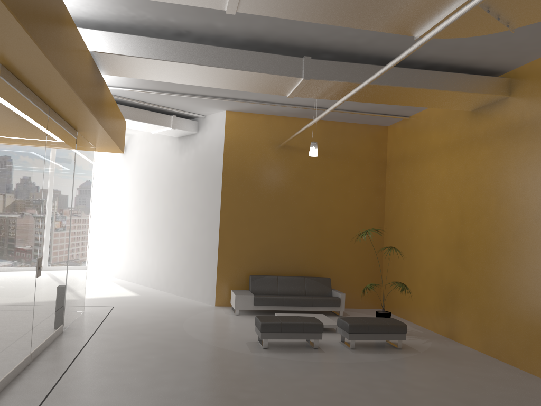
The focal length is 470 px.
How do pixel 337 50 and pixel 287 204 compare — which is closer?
pixel 337 50

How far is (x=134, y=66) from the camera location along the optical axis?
6.63m

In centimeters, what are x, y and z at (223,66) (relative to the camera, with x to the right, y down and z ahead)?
(-65, -189, 647)

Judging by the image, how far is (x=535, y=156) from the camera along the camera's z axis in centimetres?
673

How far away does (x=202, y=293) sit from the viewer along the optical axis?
11080 mm

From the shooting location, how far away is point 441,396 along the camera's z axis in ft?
17.9

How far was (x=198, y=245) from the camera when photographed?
1133 centimetres

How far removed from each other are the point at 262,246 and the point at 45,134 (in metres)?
5.90

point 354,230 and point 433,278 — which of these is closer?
point 433,278

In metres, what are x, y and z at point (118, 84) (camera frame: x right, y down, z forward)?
(-2.99, -2.32, 9.21)

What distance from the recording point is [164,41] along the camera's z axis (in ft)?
20.8

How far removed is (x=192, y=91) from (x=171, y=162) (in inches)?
142

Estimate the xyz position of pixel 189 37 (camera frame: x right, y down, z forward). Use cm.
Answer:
(-115, -235, 666)

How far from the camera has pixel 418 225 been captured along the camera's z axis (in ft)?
32.4

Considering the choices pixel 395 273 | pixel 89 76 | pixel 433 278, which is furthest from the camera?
pixel 395 273

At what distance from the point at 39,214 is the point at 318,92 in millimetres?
4390

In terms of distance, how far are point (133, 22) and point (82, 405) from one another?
470 cm

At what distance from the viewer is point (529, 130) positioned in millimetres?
6884

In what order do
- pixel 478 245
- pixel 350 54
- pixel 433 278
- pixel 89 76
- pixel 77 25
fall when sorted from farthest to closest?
pixel 433 278, pixel 478 245, pixel 350 54, pixel 77 25, pixel 89 76

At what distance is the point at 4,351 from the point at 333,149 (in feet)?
26.9

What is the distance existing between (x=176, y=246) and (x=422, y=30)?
28.3 feet

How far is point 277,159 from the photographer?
1106 cm
